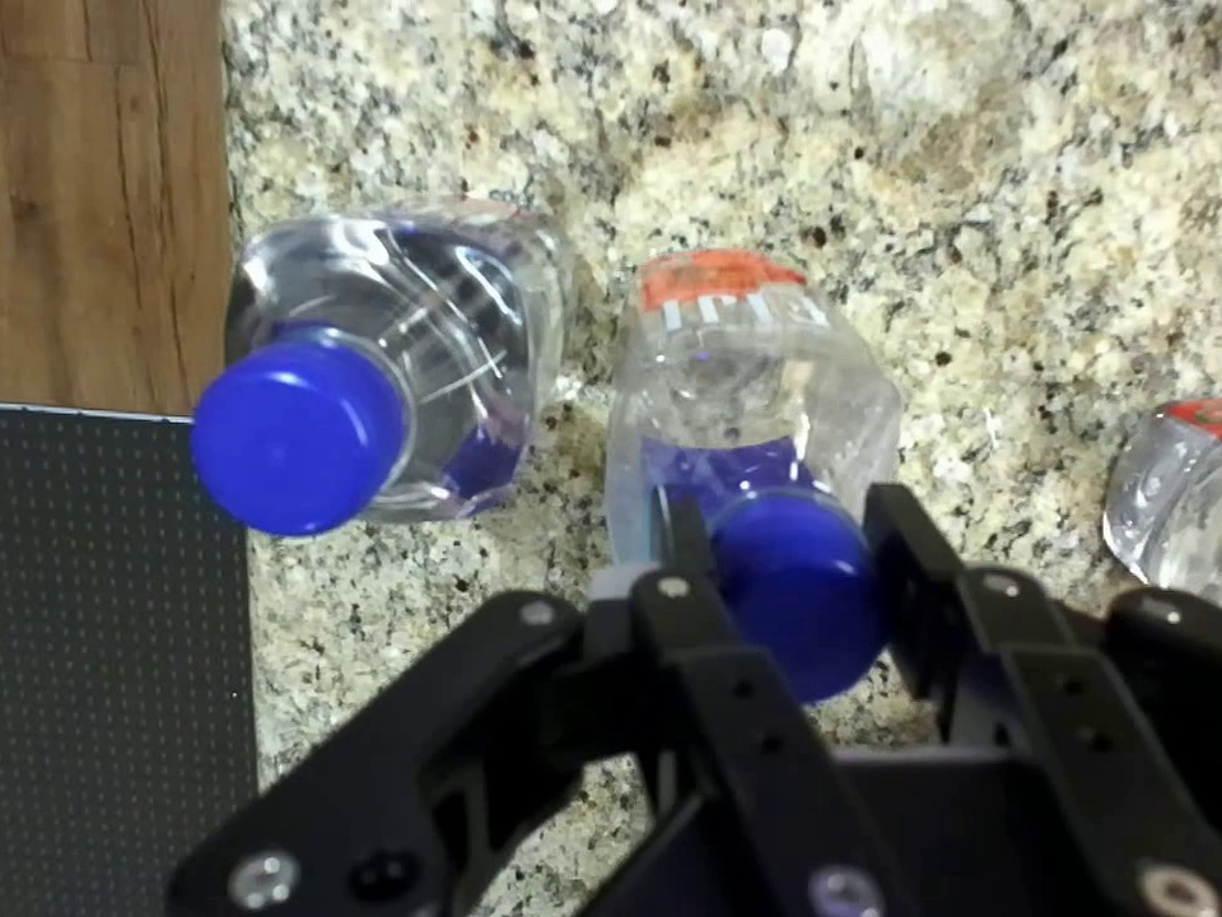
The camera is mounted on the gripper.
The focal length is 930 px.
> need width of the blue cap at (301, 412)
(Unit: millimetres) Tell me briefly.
About 32 mm, judging by the image.
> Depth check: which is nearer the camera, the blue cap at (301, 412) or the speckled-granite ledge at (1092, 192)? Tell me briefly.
It's the blue cap.
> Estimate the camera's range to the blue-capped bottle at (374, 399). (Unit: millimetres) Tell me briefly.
That's 150 mm.
